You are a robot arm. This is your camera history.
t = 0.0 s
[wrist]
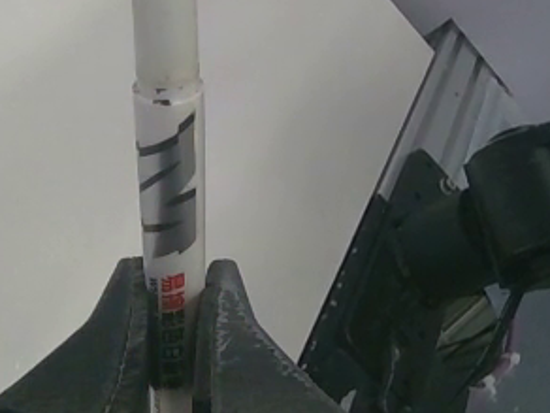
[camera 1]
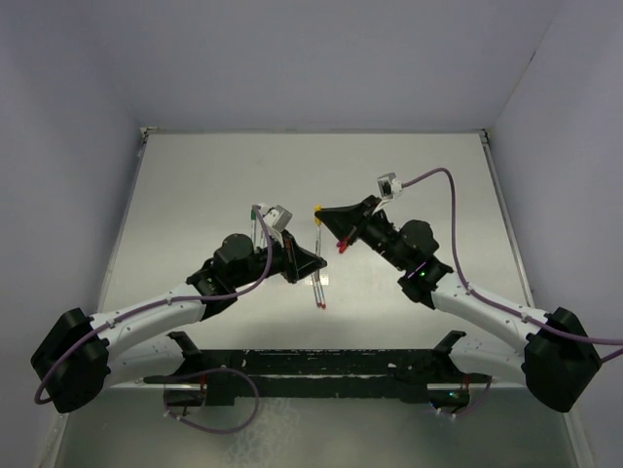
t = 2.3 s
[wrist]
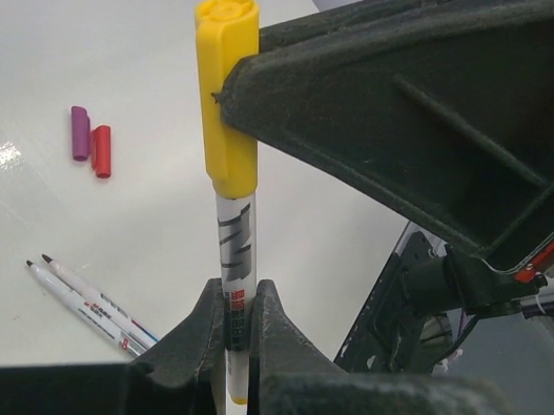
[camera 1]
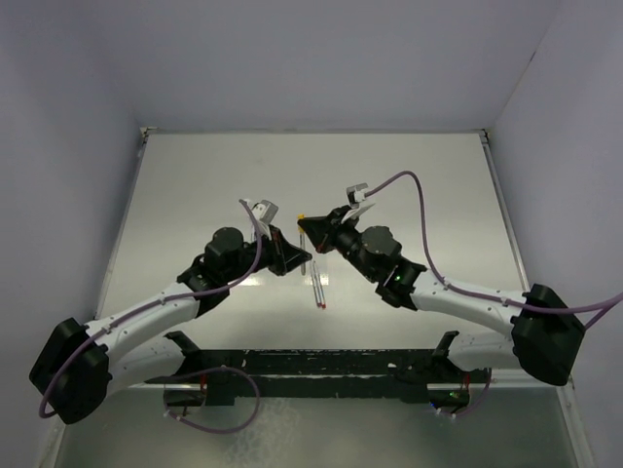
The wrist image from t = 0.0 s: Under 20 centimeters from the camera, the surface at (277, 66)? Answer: no
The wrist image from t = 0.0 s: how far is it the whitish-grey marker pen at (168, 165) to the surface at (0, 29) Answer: Around 30.2 centimeters.
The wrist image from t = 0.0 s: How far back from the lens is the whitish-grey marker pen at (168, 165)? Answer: The whitish-grey marker pen at (168, 165) sits about 10.6 centimeters away.
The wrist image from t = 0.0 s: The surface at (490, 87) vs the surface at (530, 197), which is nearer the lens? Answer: The surface at (530, 197), by the look of it.
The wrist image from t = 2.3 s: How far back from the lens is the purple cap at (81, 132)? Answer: Looks like 30.2 centimeters.
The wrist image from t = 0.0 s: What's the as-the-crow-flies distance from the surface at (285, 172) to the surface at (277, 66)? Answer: Best guess: 8.6 centimeters.
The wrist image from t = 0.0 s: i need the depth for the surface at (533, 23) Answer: Around 68.4 centimeters.
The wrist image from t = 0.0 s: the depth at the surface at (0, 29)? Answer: 36.6 centimeters or so.
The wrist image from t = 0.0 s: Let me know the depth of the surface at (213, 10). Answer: Estimated at 49.1 centimeters.
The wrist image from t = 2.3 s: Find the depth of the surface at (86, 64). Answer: Looks like 33.6 centimeters.
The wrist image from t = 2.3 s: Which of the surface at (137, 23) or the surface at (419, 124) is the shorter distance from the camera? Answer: The nearer one is the surface at (419, 124).
